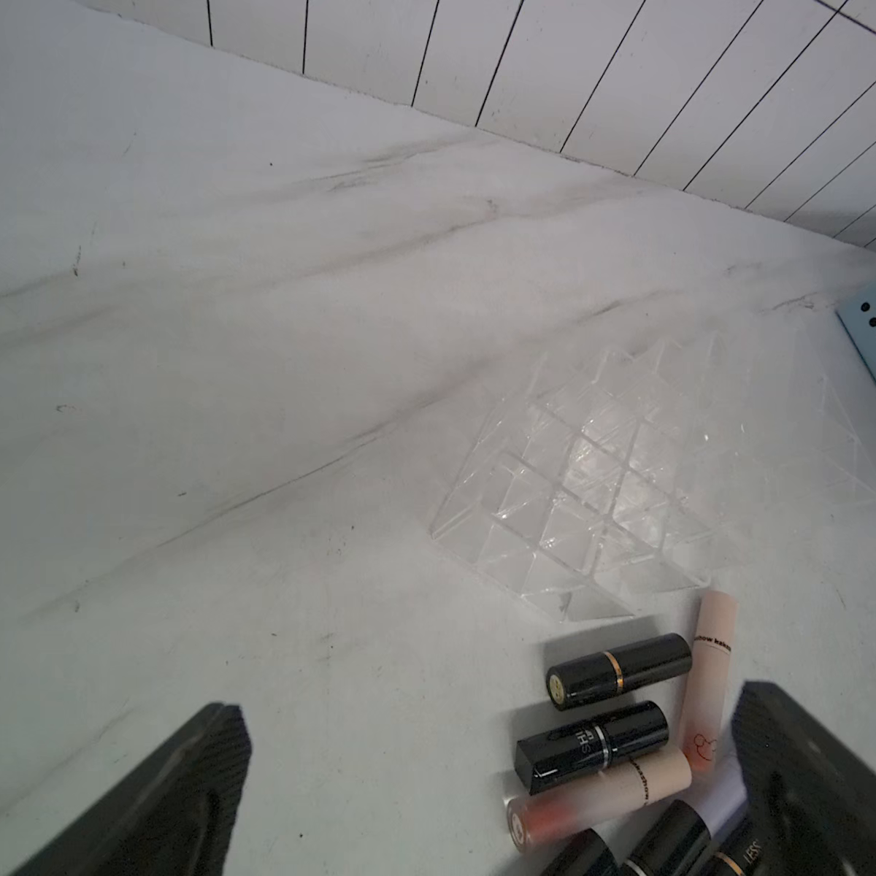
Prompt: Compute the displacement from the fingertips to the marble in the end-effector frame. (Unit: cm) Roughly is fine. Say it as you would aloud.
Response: Left by fifteen centimetres, up by four centimetres, forward by eighteen centimetres

